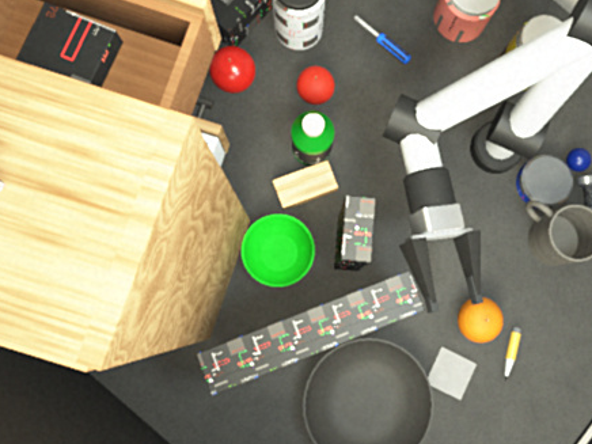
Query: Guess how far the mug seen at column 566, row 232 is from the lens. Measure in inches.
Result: 39.9 inches.
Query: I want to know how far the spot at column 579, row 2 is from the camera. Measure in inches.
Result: 28.3 inches.
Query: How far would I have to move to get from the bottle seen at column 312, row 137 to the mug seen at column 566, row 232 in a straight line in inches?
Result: 17.6 inches.
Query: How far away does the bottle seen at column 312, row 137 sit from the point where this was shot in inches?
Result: 36.5 inches.
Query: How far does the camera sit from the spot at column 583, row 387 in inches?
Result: 38.7 inches.
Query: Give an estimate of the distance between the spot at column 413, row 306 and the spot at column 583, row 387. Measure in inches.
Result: 15.0 inches.
